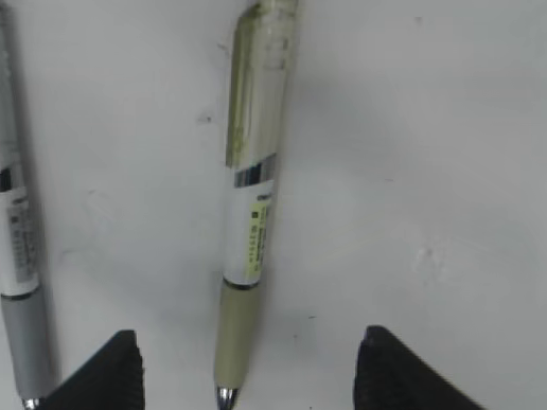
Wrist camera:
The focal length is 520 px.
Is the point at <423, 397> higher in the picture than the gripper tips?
no
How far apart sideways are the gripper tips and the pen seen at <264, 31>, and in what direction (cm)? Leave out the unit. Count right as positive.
0.6
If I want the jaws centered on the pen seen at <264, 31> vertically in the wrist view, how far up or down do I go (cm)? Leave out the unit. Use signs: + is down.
-6.5
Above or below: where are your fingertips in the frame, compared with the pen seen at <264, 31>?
below
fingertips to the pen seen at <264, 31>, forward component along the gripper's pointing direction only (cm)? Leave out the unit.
4.5
